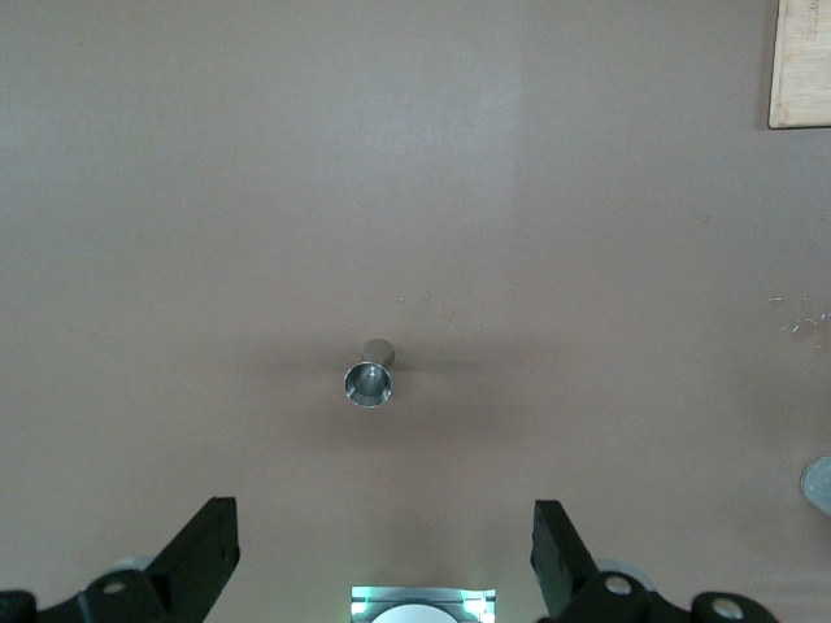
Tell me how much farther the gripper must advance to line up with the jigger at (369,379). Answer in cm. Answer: Around 35.8 cm.
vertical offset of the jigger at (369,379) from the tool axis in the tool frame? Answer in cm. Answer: 3.5 cm down.
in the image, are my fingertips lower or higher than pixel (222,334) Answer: Lower.
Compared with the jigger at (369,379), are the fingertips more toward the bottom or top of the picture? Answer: Bottom.
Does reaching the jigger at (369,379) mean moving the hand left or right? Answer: Left.
